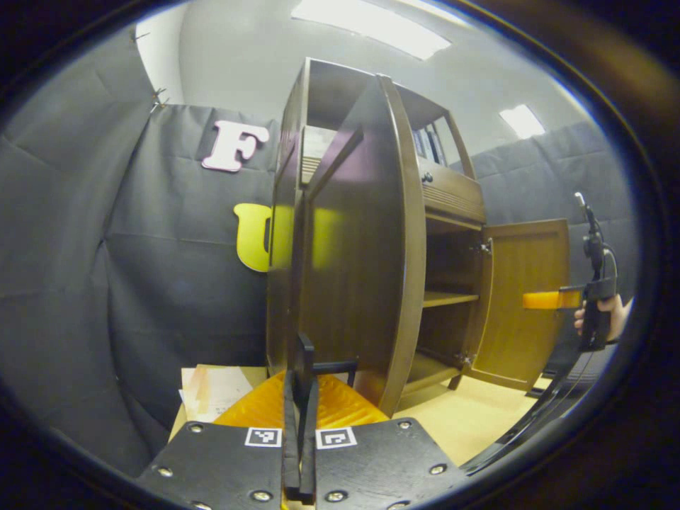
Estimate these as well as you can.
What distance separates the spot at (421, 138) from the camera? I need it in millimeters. 732 millimeters
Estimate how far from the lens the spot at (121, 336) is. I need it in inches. 21.4 inches
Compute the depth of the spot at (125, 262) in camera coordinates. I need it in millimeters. 598 millimeters
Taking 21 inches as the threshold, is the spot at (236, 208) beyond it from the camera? yes
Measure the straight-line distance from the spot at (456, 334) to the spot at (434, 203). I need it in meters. 0.497 meters
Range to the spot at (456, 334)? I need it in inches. 26.0 inches
